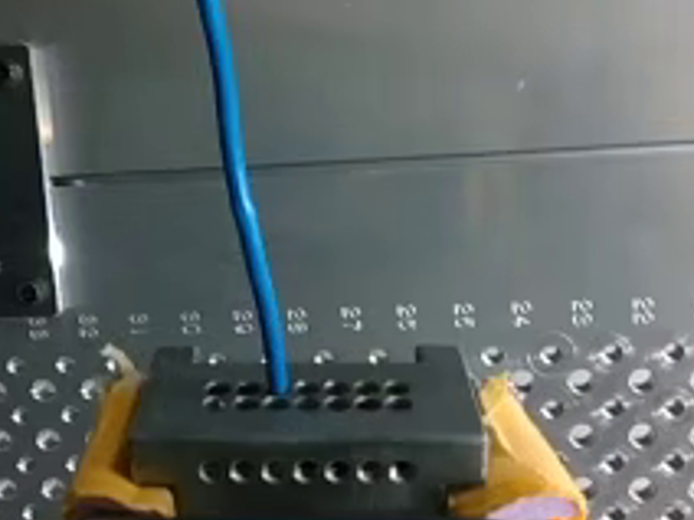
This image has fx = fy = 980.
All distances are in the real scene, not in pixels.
### How far apart, point to point, are the point at 230,348 and the point at 21,511? Tell me briefly.
That's roughly 11.0 cm.

### What's the camera's distance to the point at 21,511? Tell me briefly.
That's 38.2 cm.

### I want to know how far the point at 230,348 is from the camera. Tell me briefly.
Roughly 36.3 cm.

### The point at 31,295 is how far from the camera? Tell me briefly.
It's 36.1 cm away.

### How far is the point at 299,328 to the point at 31,295? Tell me briefly.
Straight line: 10.1 cm.

### Distance of the point at 299,328 from the lens? Tell me briefly.
That's 35.8 cm.

